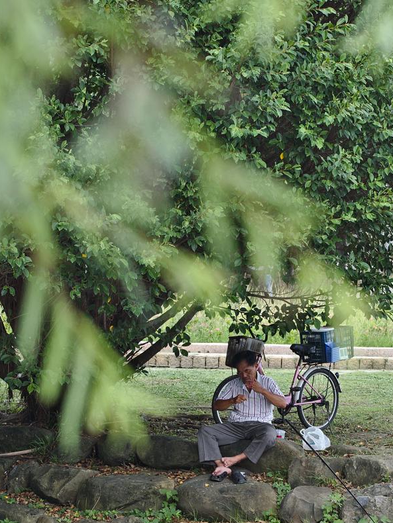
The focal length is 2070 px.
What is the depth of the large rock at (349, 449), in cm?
1635.9
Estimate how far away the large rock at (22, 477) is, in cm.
1626.6
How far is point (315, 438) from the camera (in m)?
16.094
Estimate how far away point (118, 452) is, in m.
16.734
